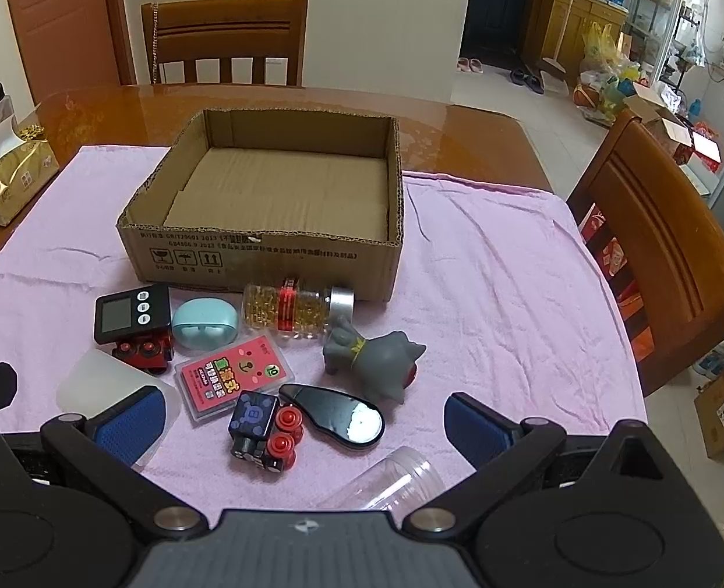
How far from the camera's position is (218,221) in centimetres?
44.5

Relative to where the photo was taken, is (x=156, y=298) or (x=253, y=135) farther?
(x=253, y=135)

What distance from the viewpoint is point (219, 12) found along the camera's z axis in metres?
0.81

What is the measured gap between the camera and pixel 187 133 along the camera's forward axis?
0.47 metres

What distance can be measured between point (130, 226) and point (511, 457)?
14.32 inches

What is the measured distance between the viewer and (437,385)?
36.7cm

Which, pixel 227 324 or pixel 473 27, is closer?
pixel 227 324

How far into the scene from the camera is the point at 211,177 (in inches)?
19.64

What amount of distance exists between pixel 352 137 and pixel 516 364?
34.8 cm

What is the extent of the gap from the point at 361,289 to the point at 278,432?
0.15 m

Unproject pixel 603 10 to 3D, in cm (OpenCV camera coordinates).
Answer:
(219.2, -241.2, 273.8)

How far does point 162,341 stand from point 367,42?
2129 mm

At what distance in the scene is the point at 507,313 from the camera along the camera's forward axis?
0.42 metres

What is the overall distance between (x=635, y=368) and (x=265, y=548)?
46.5 centimetres

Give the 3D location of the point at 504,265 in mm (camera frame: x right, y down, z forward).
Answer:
(159, -31, 464)

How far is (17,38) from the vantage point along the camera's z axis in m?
1.04

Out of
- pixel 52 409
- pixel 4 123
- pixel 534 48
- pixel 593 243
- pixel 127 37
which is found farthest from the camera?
pixel 534 48

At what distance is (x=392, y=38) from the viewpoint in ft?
6.40

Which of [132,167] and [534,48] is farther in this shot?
[534,48]

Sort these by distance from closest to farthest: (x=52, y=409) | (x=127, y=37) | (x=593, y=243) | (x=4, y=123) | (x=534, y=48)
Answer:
(x=52, y=409) → (x=4, y=123) → (x=593, y=243) → (x=127, y=37) → (x=534, y=48)

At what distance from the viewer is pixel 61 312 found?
1.184ft

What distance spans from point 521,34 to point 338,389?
4263 mm

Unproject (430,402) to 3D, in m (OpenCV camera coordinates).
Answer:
(0.059, 0.091, 0.355)
